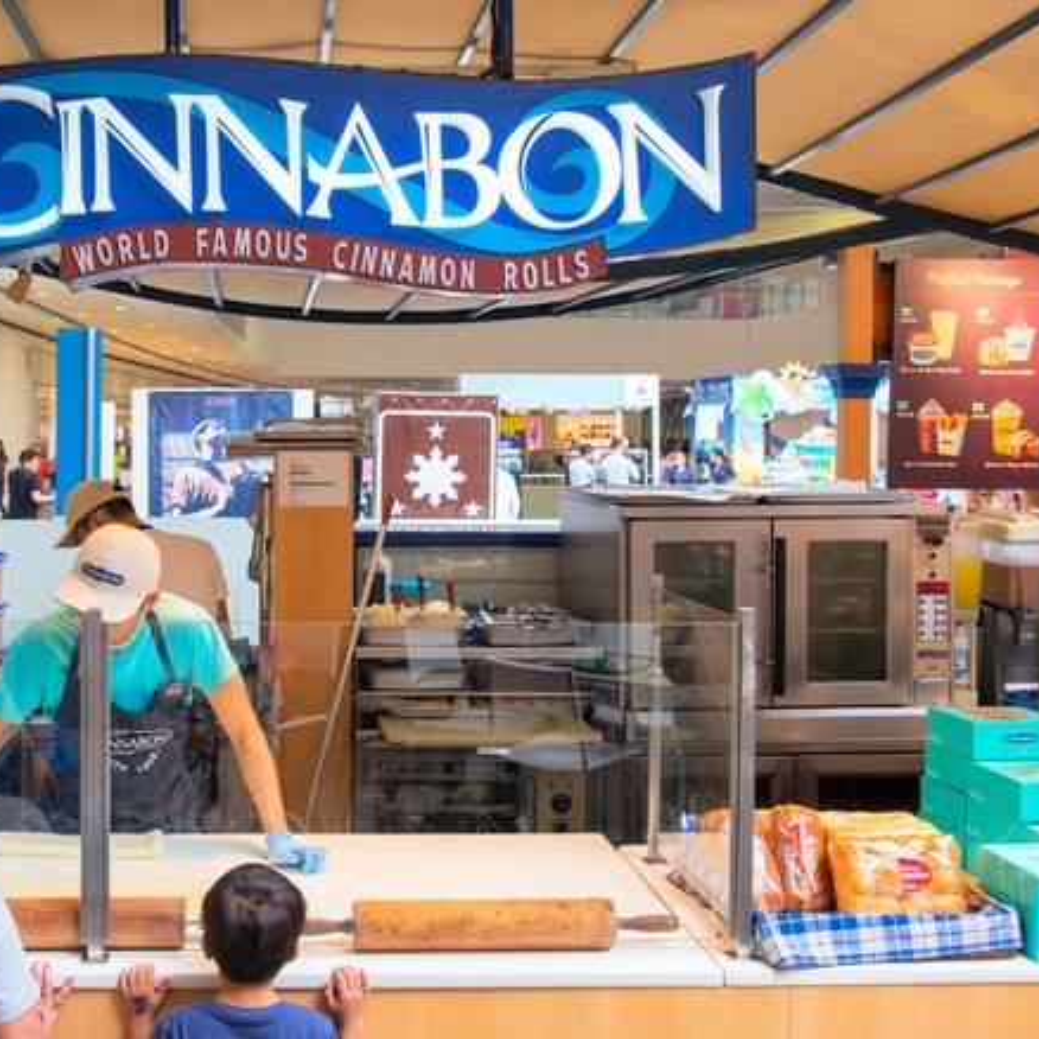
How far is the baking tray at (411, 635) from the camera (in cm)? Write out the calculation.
Edge pixels: (361, 636), (461, 636)
Actual size ≈ 29.5 cm
Size in the image = 461 − 361 = 100 px
Focal length ≈ 1600 px
Distance from the camera = focal length × actual size ÷ size in the image = 1600 × 29.5 ÷ 100 = 472.0 cm
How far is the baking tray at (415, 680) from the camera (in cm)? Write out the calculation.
Edge pixels: (365, 677), (465, 680)
Actual size ≈ 29.2 cm
Size in the image = √((465 − 365)² + (680 − 677)²) = 100 px
Distance from the camera = focal length × actual size ÷ size in the image = 1600 × 29.2 ÷ 100 = 467.2 cm
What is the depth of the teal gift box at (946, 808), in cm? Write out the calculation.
Edge pixels: (923, 774), (960, 841)
Actual size ≈ 21.6 cm
Size in the image = √((960 − 923)² + (841 − 774)²) = 77 px
Distance from the camera = focal length × actual size ÷ size in the image = 1600 × 21.6 ÷ 77 = 448.8 cm
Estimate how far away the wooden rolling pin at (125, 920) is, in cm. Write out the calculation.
Edge pixels: (15, 923), (185, 923)
Actual size ≈ 37.0 cm
Size in the image = 185 − 15 = 170 px
Distance from the camera = focal length × actual size ÷ size in the image = 1600 × 37.0 ÷ 170 = 348.2 cm
